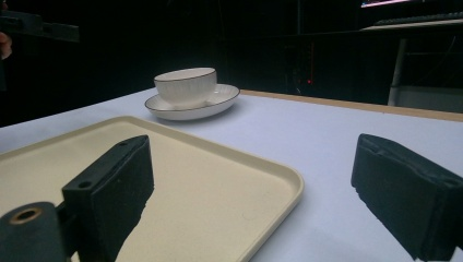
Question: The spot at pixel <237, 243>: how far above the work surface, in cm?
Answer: 0.0

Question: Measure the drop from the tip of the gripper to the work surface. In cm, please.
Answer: 9.0

